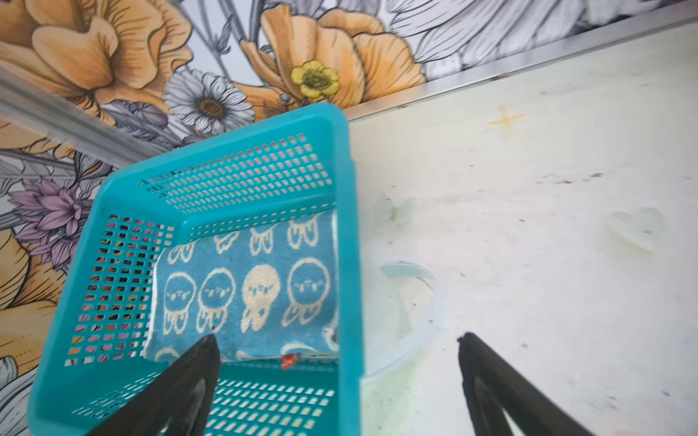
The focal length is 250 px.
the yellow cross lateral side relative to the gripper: Right
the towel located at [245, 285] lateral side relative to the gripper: Left
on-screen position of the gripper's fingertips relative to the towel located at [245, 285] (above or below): Below
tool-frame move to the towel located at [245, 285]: Left by 10.4 cm, down by 10.7 cm, forward by 15.2 cm
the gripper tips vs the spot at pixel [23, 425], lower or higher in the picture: Higher
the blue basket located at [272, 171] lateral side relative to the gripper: Left
